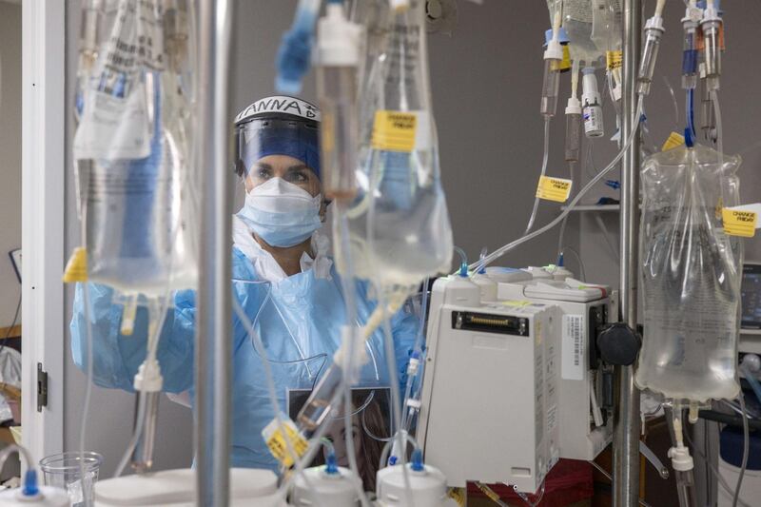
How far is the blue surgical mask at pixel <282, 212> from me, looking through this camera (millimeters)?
1879 mm
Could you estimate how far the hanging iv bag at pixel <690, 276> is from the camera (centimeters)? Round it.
132 cm
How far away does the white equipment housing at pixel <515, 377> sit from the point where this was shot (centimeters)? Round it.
125 cm
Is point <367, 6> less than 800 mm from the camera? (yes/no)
no
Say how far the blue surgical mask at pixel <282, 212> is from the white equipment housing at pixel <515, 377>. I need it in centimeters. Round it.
76 cm
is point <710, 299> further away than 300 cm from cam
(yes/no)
no
